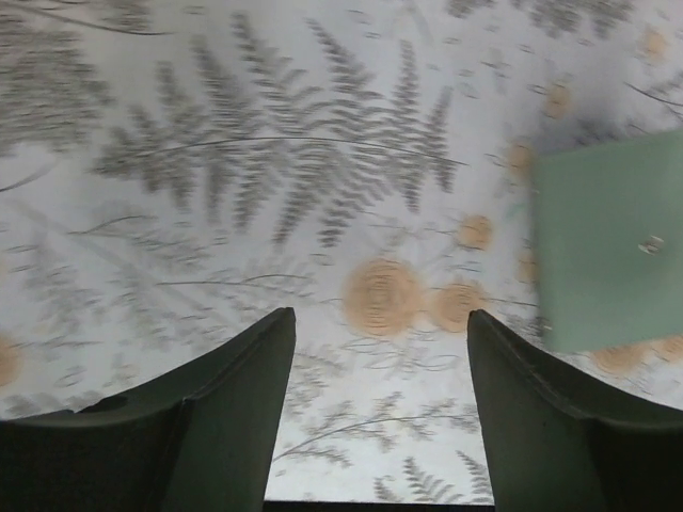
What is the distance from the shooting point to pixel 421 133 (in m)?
0.21

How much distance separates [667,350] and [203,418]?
0.28 m

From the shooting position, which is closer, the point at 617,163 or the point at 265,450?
the point at 265,450

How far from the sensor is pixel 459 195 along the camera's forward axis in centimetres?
22.2

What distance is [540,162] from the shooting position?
210mm

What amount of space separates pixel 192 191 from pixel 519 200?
0.16 m

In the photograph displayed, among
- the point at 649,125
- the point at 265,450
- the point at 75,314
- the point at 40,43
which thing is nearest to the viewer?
the point at 265,450

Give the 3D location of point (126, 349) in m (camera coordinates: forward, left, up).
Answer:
(0.214, 0.095, -0.042)

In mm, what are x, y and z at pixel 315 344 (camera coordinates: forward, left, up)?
(226, 12, -43)

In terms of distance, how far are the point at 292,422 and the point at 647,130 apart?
0.24m

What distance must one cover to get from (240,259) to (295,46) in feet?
0.32

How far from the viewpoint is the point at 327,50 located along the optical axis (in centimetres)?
20.2

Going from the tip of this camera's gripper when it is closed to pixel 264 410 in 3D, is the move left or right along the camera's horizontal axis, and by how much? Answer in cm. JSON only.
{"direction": "left", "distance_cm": 3.2}

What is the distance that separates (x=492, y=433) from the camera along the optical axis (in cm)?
11.3

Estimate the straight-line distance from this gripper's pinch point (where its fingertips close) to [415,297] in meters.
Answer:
0.08

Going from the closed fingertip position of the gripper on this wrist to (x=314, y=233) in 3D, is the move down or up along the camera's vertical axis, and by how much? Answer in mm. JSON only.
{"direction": "up", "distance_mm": 31}

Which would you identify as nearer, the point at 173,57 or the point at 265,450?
the point at 265,450

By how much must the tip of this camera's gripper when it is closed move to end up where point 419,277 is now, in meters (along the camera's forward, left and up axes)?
(0.078, -0.026, 0.009)

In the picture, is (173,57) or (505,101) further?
(505,101)

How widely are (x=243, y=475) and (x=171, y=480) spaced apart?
0.04 metres

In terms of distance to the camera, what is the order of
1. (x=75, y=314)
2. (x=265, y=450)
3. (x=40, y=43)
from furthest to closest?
(x=75, y=314) → (x=40, y=43) → (x=265, y=450)

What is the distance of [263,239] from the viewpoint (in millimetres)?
213

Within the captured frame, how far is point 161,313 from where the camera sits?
213 millimetres

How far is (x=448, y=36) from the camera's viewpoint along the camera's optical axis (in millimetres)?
207

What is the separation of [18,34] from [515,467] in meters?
0.23

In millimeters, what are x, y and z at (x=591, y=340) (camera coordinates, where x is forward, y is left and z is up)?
(224, -130, -44)

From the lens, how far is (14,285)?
0.20 metres
